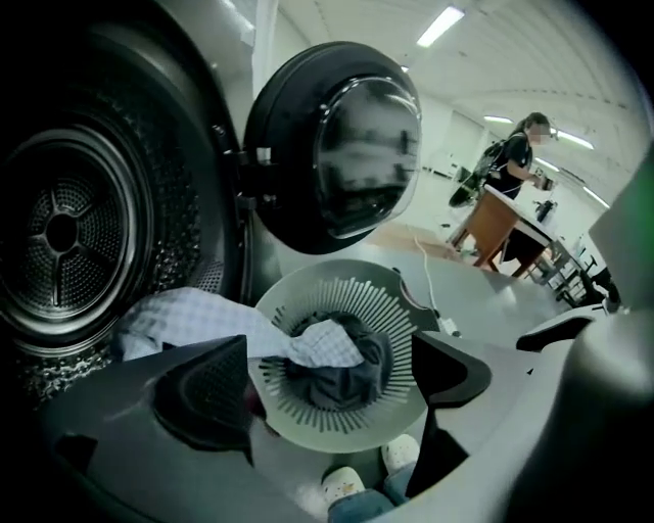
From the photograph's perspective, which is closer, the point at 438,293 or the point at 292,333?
the point at 292,333

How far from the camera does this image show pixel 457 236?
3.554 feet

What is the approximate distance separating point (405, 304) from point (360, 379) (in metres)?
0.21

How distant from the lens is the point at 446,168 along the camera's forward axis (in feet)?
14.16

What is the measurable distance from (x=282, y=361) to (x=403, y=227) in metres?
1.37

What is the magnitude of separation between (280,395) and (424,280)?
2.464 ft

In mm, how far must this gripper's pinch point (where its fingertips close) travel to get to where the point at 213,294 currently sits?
218

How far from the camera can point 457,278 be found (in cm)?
73.5

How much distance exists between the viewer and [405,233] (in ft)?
3.98

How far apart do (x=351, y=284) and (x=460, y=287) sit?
0.72 meters

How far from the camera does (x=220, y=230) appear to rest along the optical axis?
0.21 meters

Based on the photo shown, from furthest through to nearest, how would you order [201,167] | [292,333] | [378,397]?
[292,333], [378,397], [201,167]

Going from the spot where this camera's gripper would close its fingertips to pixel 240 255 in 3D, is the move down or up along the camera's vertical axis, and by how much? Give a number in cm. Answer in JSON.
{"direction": "up", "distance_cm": 6.2}

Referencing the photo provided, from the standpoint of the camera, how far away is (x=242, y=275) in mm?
272

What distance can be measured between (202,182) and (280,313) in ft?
0.93

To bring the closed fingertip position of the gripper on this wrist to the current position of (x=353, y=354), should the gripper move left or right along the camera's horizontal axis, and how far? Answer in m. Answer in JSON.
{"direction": "right", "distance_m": 0.047}

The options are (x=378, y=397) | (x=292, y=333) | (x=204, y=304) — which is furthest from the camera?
(x=292, y=333)

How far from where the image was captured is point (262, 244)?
0.32m

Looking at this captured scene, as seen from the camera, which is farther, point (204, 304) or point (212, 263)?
point (212, 263)

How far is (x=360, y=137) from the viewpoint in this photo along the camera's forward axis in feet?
0.68

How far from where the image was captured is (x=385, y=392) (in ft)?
0.93

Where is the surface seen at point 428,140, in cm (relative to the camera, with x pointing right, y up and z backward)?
(330.3, 407.9, -390.5)

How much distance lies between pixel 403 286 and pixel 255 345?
12.71 inches

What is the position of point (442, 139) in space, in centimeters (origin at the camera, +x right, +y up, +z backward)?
(382.0, 415.0, -374.4)

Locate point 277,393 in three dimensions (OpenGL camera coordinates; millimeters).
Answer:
(-104, -260, -236)

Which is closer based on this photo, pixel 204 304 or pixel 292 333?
pixel 204 304

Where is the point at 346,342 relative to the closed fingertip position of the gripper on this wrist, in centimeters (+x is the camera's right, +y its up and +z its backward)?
(3.3, -15.9, -25.9)
